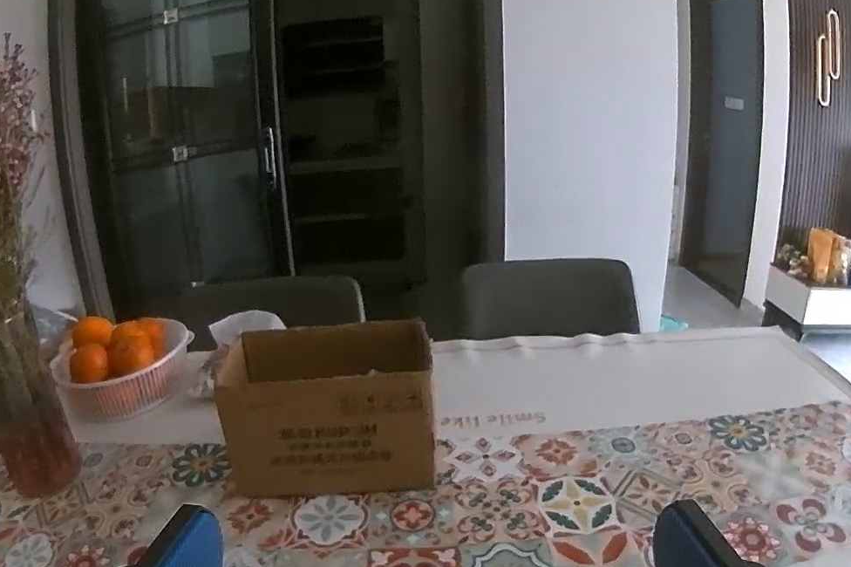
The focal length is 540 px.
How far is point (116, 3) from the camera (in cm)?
137.8
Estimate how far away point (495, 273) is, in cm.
102.5
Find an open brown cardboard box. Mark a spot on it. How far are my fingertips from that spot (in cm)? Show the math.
Where the fingertips would meet: at (439, 501), depth: about 12.9 cm
Open brown cardboard box: at (332, 420), depth: about 55.7 cm
Ahead = object depth - fingertip depth = 55.7 - 12.9 = 42.8 cm
Right of the fingertips: about -10.9 cm
Down from the fingertips: about 3.5 cm
Total distance = sqrt(ahead^2 + right^2 + down^2) = sqrt(42.8^2 + (-10.9)^2 + 3.5^2) = 44.3 cm
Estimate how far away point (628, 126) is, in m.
1.581
